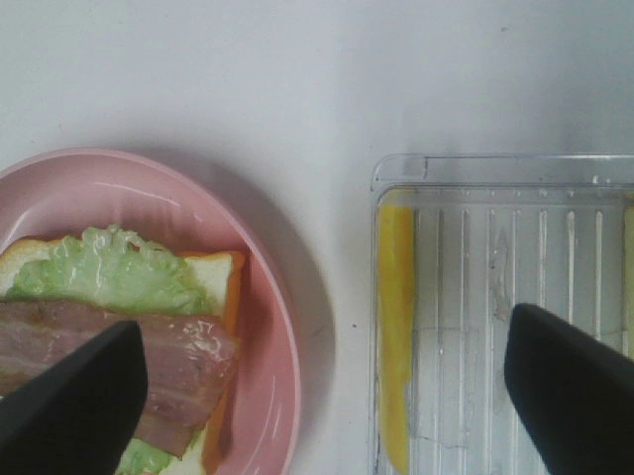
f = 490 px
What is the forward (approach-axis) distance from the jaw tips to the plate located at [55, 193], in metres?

~0.14 metres

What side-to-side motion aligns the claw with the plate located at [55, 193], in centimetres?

13 centimetres left

